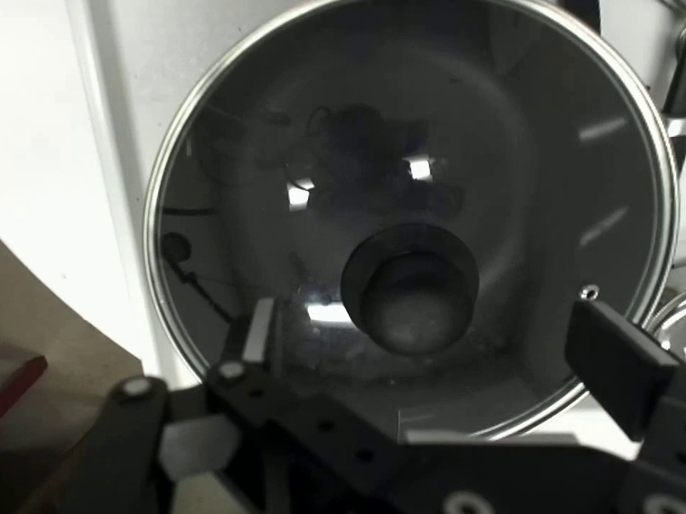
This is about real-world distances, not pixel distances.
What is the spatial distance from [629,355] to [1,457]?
169.1 cm

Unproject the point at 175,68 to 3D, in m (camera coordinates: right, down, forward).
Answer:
(-0.104, -0.117, 0.322)

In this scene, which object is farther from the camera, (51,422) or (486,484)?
(51,422)

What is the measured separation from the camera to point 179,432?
10.6 centimetres

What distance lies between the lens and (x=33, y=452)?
54.82 inches

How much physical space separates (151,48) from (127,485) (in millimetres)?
298

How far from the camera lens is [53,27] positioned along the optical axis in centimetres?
31.0

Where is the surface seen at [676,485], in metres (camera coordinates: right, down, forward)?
(0.049, 0.033, 0.078)

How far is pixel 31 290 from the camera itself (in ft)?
3.92

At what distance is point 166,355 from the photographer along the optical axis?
1.304ft

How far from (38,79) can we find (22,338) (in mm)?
1137

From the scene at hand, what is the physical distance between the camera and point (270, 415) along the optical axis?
3.79 inches

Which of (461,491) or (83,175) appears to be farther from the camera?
(83,175)

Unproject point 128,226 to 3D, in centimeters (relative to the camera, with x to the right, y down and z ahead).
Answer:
(-14.7, -2.1, 35.5)

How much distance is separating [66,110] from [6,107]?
0.04 metres

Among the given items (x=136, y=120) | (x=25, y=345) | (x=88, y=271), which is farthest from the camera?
(x=25, y=345)

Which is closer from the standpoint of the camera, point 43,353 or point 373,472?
point 373,472

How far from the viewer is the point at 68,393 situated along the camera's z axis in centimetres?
131.6

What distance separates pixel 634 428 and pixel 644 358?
0.75 inches

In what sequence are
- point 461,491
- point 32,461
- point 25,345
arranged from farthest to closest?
point 32,461, point 25,345, point 461,491

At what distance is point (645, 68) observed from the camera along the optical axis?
32.3 cm

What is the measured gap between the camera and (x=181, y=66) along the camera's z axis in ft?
1.05
